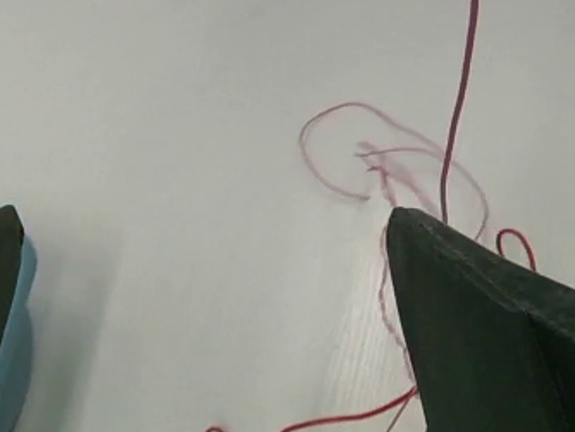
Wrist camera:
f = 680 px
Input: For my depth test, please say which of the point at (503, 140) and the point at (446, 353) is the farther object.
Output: point at (503, 140)
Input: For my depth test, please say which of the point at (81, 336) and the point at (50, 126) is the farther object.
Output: point at (50, 126)
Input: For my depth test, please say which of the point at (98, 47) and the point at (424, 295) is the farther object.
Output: point at (98, 47)
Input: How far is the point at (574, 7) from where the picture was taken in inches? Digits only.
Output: 19.4
